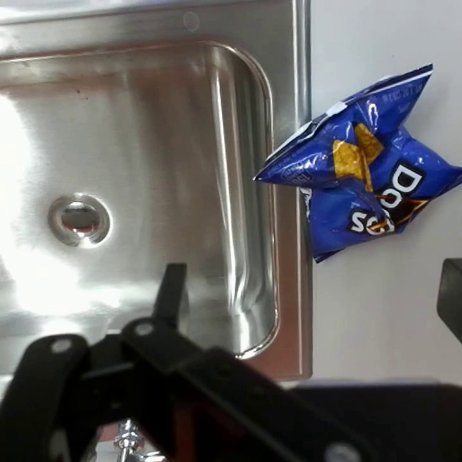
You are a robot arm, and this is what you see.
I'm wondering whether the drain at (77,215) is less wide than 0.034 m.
Nope
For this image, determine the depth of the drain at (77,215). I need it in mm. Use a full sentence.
The camera is separated from the drain at (77,215) by 513 mm.
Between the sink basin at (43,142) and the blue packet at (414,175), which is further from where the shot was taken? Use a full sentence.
In terms of distance to the camera, between the blue packet at (414,175) and the sink basin at (43,142) the larger belongs to the sink basin.
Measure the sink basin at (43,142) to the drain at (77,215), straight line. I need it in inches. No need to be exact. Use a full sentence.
Measured point to point, the sink basin at (43,142) and the drain at (77,215) are 3 in apart.
